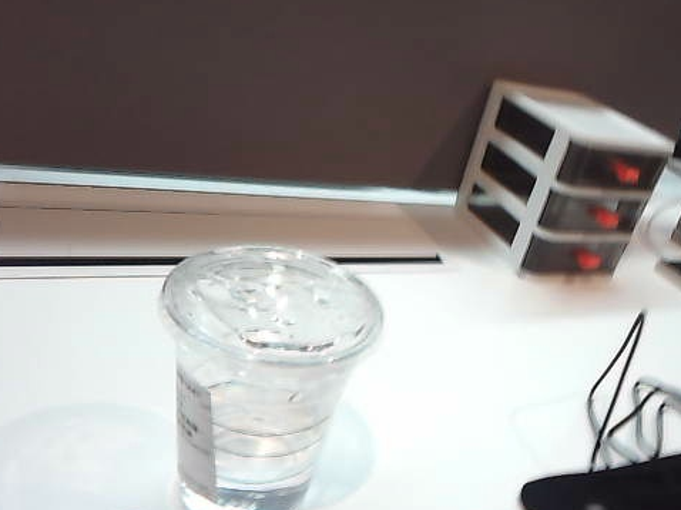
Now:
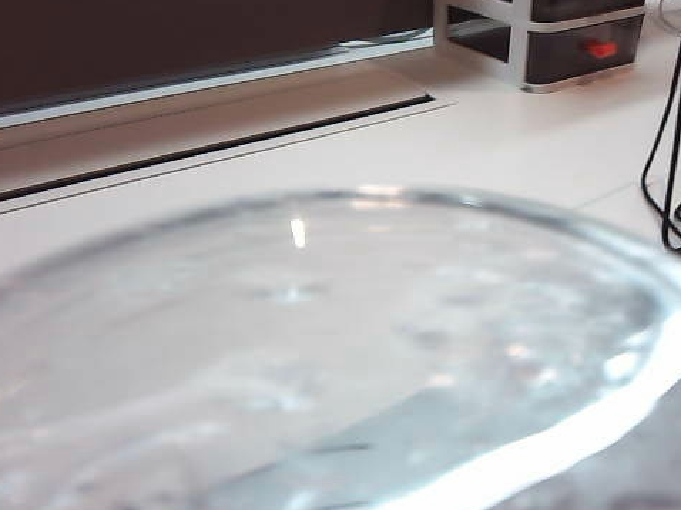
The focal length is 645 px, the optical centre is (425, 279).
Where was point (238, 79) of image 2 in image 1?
[286, 193]
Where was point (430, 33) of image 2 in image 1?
[454, 194]
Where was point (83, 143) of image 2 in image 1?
[147, 224]
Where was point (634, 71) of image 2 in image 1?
[611, 281]
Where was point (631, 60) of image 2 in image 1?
[611, 270]
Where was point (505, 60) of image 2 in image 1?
[508, 244]
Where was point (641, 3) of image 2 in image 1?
[630, 229]
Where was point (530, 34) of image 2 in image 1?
[533, 236]
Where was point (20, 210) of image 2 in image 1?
[87, 279]
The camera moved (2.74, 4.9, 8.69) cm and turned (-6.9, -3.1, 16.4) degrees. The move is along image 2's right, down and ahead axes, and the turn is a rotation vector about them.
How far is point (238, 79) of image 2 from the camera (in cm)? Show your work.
In image 1: (286, 193)
Lens distortion: small
Corrected for the turn = (286, 193) rotated by (6.9, 3.1, -16.4) degrees = (290, 153)
Parallax in y = 153 - 79 = 74 px
Pixels from centre = 153 - 279 = -126 px
Depth = (focal length * move down - pixels from centre * move ahead) / parallax = (645 * 4.9 - (-126) * 8.69) / 74 = (3160.5 - (-1094.94)) / 74 = 4255.44 / 74 = 57.5 cm
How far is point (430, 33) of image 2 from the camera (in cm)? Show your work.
In image 1: (454, 194)
Lens distortion: small
Corrected for the turn = (454, 194) rotated by (6.9, 3.1, -16.4) degrees = (453, 104)
Parallax in y = 104 - 33 = 71 px
Pixels from centre = 104 - 279 = -175 px
Depth = (focal length * move down - pixels from centre * move ahead) / parallax = (645 * 4.9 - (-175) * 8.69) / 71 = (3160.5 - (-1520.75)) / 71 = 4681.25 / 71 = 65.9 cm
